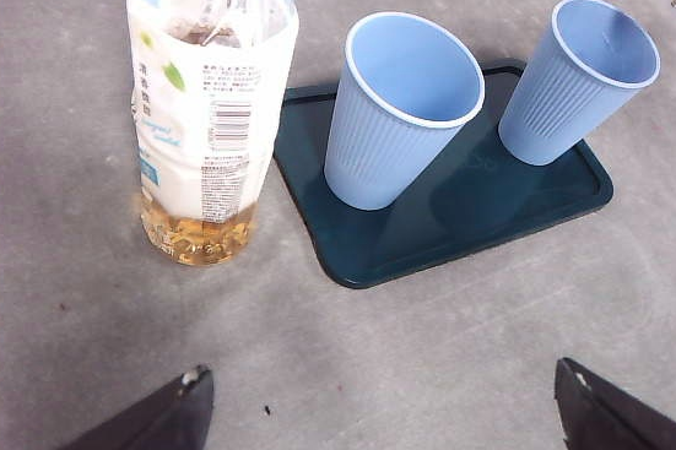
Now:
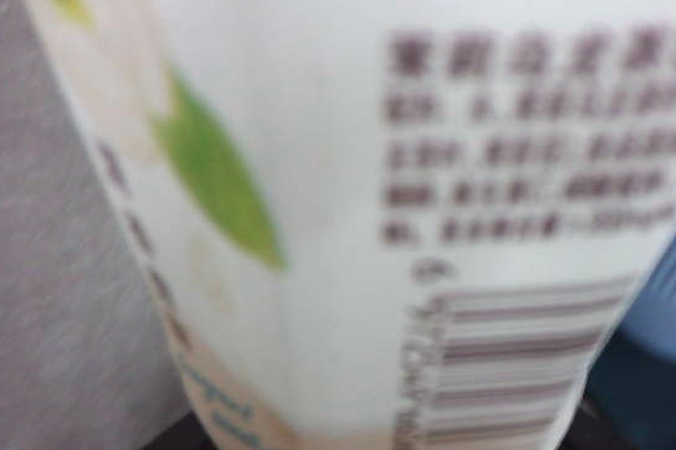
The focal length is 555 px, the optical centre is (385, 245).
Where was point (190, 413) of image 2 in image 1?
on the gripper
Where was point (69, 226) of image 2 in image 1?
out of view
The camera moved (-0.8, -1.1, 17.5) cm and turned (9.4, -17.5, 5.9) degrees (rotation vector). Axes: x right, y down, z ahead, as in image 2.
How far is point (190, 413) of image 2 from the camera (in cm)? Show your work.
Match in image 1: it moves with the camera, so can't triangulate
Depth ≈ 9.8 cm
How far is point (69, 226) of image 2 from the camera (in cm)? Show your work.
Match in image 1: out of view, so can't triangulate
Depth ≈ 23.6 cm
